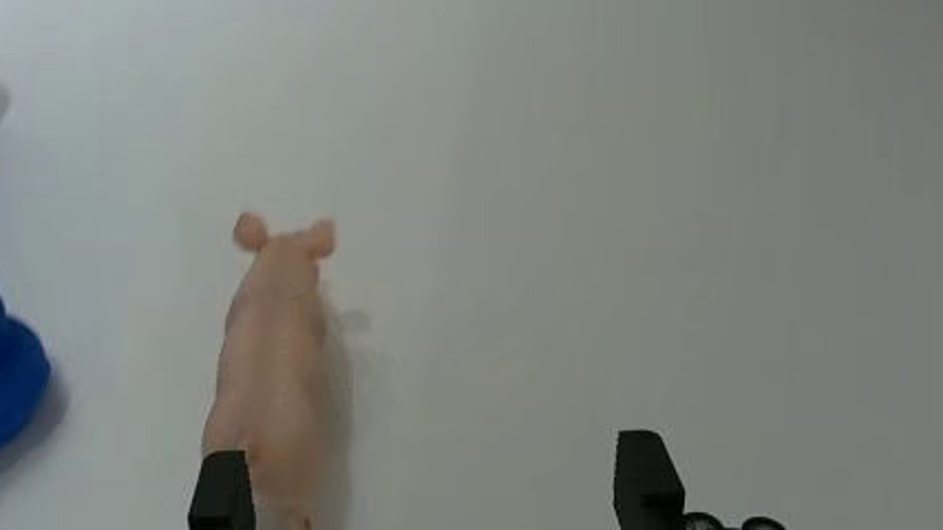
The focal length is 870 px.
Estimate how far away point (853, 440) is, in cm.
28.2
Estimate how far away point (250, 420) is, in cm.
22.5
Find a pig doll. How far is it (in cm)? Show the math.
Pixel: (279, 378)
Endpoints: (217, 372), (323, 379)
Span in the image = √((323 - 217)² + (379 - 372)²) = 106 px
Actual span ≈ 2.9 cm
Depth = focal length · actual span / span in the image = 870 · 2.9 / 106 = 23.8 cm
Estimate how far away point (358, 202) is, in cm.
33.9
